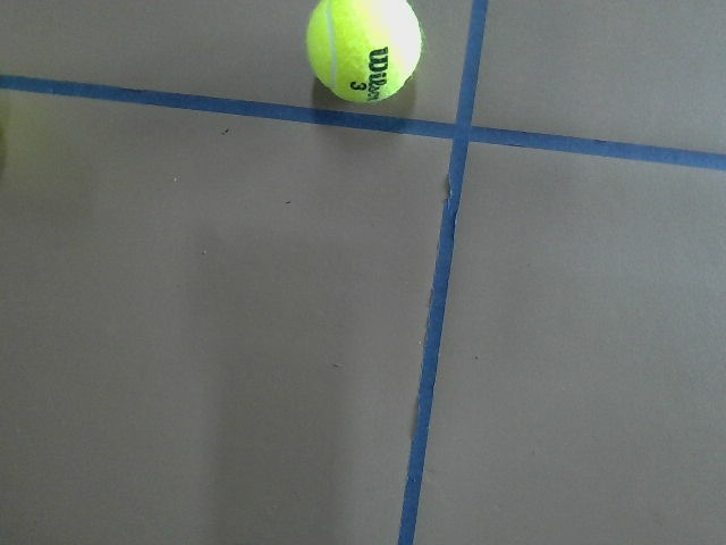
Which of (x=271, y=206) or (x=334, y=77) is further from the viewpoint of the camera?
(x=271, y=206)

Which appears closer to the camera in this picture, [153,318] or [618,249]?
[618,249]

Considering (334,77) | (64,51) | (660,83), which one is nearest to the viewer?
(334,77)

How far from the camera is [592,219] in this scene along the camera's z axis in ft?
1.128

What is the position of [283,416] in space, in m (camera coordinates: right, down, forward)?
(-0.056, 0.100, 0.360)

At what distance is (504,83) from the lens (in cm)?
34.7

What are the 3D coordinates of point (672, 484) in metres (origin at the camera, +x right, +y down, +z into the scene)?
(0.202, 0.140, 0.342)

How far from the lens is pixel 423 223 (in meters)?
0.352

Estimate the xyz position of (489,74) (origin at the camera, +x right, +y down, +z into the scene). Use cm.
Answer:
(8.3, -13.0, 34.8)

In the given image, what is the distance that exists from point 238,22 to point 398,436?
0.995ft

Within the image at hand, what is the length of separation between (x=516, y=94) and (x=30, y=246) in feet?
1.160

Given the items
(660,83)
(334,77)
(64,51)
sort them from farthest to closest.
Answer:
(64,51) → (660,83) → (334,77)

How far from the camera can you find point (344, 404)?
35.7 cm

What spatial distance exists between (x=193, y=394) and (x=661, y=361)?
0.315 m

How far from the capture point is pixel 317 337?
0.358 metres

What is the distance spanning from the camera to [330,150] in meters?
0.356

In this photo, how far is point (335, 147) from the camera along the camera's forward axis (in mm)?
356

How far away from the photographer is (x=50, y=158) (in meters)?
0.371

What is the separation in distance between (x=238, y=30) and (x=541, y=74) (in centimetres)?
20.7

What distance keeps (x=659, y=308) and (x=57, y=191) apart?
0.419 metres

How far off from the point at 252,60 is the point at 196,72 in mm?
40

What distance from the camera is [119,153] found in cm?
36.7

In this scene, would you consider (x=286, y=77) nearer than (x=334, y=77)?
No
